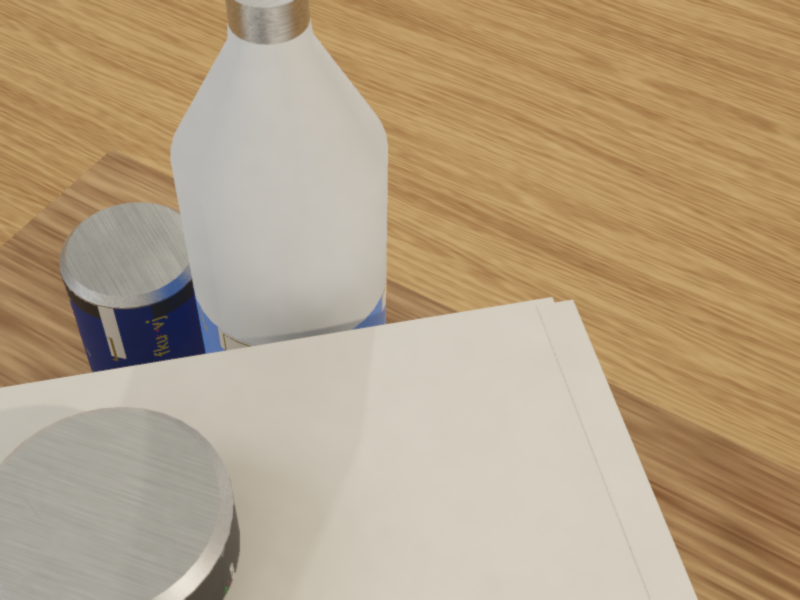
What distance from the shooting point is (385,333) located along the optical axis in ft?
1.549

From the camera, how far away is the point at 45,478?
38.6 centimetres

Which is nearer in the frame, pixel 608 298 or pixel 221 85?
pixel 221 85

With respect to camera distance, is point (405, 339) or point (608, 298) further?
point (608, 298)

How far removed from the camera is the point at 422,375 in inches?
18.06

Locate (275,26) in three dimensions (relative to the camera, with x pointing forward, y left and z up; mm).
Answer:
(406, 44, 96)

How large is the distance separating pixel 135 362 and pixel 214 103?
21.9 cm

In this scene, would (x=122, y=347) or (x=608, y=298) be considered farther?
(x=608, y=298)

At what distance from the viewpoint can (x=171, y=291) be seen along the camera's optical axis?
58.3cm

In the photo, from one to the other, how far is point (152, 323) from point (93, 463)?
206mm

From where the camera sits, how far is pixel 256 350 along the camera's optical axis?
18.32 inches

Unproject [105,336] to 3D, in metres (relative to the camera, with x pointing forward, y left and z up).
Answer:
(0.598, 0.152, -0.019)

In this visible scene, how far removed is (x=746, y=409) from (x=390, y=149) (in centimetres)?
63.2

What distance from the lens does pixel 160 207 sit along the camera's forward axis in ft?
2.022

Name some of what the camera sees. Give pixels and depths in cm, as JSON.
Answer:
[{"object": "bottle", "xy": [281, 187], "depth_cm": 43.6}]

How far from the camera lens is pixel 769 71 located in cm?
182.9

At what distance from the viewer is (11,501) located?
14.95 inches

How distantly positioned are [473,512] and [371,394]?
0.064m
